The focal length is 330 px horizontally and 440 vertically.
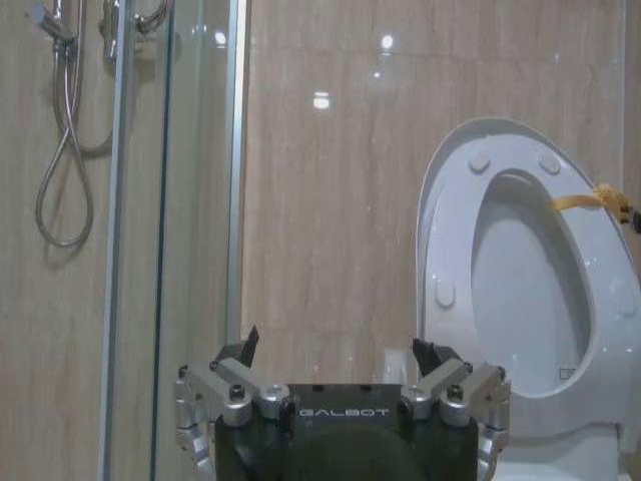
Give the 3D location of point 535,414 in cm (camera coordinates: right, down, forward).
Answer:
(33.5, 19.9, 50.1)

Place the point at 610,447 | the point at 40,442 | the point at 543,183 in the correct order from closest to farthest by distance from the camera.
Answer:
the point at 610,447, the point at 543,183, the point at 40,442

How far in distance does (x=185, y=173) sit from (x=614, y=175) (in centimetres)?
111.2

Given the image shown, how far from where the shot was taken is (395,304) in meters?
0.86

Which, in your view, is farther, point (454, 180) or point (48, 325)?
point (48, 325)

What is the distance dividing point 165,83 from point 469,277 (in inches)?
21.58

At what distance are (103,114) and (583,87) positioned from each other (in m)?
1.38

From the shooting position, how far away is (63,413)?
2.815 feet

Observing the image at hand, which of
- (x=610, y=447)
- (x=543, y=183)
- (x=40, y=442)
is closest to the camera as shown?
(x=610, y=447)

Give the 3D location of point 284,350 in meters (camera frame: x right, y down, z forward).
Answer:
(-0.094, 0.205, 0.838)

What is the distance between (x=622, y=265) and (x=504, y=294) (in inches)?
7.47

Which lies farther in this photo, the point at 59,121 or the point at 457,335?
the point at 59,121

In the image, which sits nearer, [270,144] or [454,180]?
[454,180]

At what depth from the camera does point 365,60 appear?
922mm

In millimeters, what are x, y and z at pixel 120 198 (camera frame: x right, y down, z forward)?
(-245, -42, 396)

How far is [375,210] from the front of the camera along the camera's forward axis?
0.88 meters

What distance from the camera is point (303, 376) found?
32.94 inches

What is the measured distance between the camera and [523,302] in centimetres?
61.5

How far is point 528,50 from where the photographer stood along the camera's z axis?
932mm

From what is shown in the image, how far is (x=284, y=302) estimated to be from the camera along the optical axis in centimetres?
85.1

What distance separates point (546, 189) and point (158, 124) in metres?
0.68

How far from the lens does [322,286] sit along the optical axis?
85.8 centimetres

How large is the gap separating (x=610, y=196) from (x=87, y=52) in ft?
4.23
